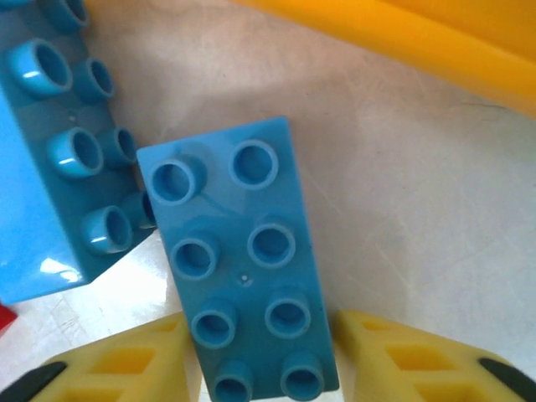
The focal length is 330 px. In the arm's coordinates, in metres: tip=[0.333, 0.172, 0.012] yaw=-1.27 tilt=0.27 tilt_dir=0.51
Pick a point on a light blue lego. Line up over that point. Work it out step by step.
Light blue lego: at (239, 251)
Where the gripper would land: (269, 326)
Gap right in the image ≈ -0.005 m
Gap up in the image ≈ 0.029 m
Image right, in the arm's axes = (cos(yaw), sin(yaw)) = (cos(-1.27), sin(-1.27)) = (0.296, -0.955)
Image up, in the arm's axes = (-sin(yaw), cos(yaw)) = (0.955, 0.296)
Move = gap right · image right + gap up · image up = -0.005 · (0.296, -0.955) + 0.029 · (0.955, 0.296) = (0.026, 0.013) m
New position = tip + move = (0.333, 0.172) + (0.026, 0.013) = (0.359, 0.185) m
Distance to move = √(0.026² + 0.013²) = 0.029 m
Lined up to begin with (within 0.02 m)? 0.029 ≥ 0.02, so no
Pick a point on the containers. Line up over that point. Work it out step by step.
Containers: at (402, 33)
Where the gripper would land: (269, 326)
Gap right in the image ≈ 0.021 m
Gap up in the image ≈ 0.066 m
Image right, in the arm's axes = (cos(yaw), sin(yaw)) = (cos(-1.27), sin(-1.27)) = (0.296, -0.955)
Image up, in the arm's axes = (-sin(yaw), cos(yaw)) = (0.955, 0.296)
Move = gap right · image right + gap up · image up = 0.021 · (0.296, -0.955) + 0.066 · (0.955, 0.296) = (0.069, -0.001) m
New position = tip + move = (0.333, 0.172) + (0.069, -0.001) = (0.402, 0.171) m
Distance to move = √(0.069² + (-0.001)²) = 0.069 m
Lined up to begin with (within 0.02 m)? 0.069 ≥ 0.02, so no
